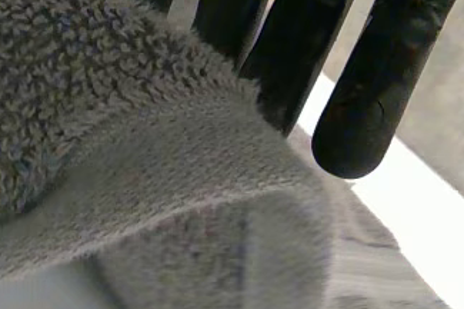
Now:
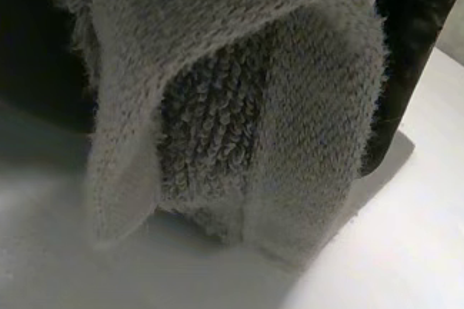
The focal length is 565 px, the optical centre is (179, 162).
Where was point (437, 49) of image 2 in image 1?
out of view
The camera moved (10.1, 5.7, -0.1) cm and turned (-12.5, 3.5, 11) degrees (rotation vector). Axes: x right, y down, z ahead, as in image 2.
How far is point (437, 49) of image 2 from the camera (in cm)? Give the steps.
Same point in image 1: out of view, so can't triangulate
Depth by eye: about 60.4 cm
